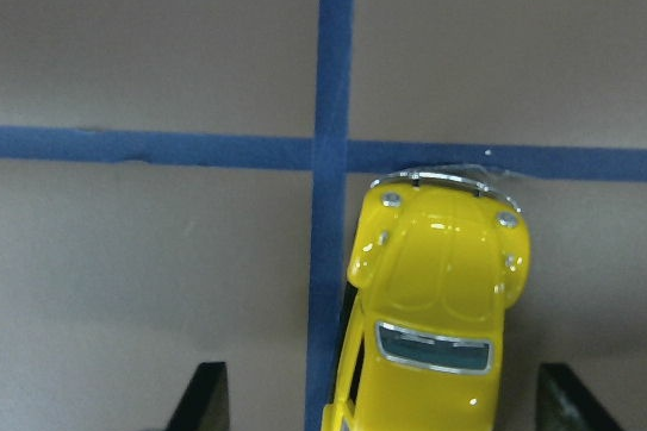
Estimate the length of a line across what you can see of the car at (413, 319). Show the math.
Physical size ≈ 4.0 cm
Edges: (350, 309), (501, 335)
Size in pixels = √((501 − 350)² + (335 − 309)²) = 153 px
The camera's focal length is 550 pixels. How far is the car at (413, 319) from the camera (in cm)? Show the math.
Distance from the camera = focal length × physical size ÷ size in pixels = 550 × 4.0 ÷ 153 = 14.4 cm
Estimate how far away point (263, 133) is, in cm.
16.7
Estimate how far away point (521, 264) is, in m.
0.145
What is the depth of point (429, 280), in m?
0.139
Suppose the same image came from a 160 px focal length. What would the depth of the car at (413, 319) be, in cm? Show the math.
Distance from the camera = focal length × physical size ÷ size in pixels = 160 × 4.0 ÷ 153 = 4.2 cm
